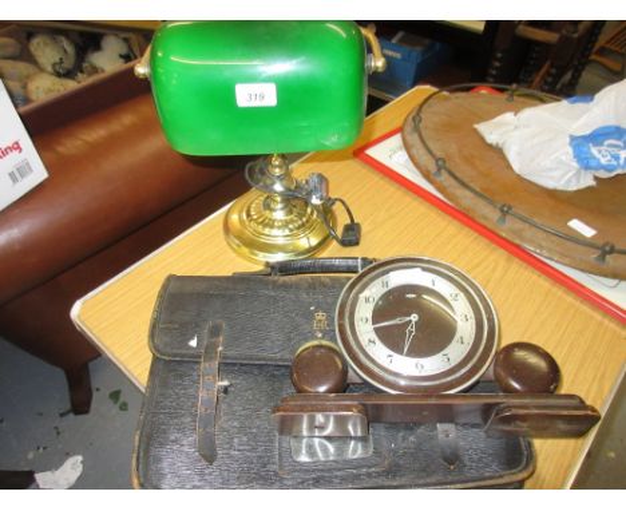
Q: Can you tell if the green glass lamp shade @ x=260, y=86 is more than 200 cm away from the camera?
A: No
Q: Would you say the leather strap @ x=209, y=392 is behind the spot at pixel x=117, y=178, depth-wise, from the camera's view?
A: No
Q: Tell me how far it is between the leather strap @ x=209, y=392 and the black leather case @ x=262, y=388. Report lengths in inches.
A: 2.3
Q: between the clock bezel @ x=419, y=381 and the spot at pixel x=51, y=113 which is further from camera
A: spot at pixel x=51, y=113
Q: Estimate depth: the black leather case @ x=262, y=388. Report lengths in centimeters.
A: 72.6
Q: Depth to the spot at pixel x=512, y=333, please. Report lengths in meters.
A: 0.831
